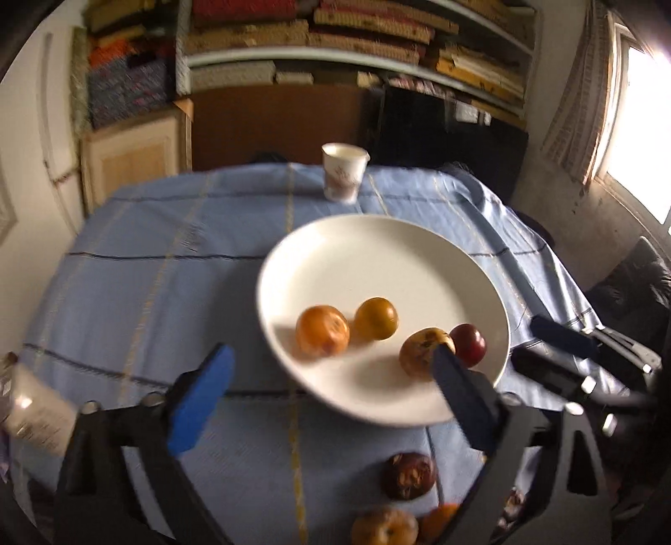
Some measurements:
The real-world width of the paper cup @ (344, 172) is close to 63 mm.
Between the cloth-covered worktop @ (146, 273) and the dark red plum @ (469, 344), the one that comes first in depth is the dark red plum.
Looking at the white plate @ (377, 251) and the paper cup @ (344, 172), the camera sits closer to the white plate.
